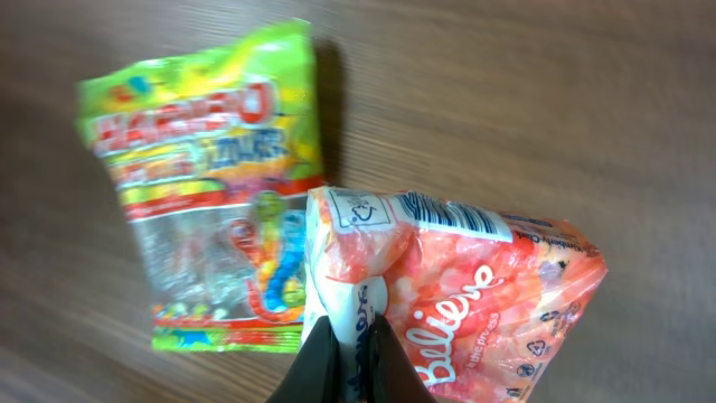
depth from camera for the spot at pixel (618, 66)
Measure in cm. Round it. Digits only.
17
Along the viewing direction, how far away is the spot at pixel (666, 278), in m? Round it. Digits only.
0.18
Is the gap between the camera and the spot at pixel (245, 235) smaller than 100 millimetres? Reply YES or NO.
NO
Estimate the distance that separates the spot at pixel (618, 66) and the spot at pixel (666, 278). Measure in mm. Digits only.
109
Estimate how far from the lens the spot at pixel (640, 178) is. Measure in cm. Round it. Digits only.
18
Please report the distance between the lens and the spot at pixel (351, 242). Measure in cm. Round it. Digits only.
8
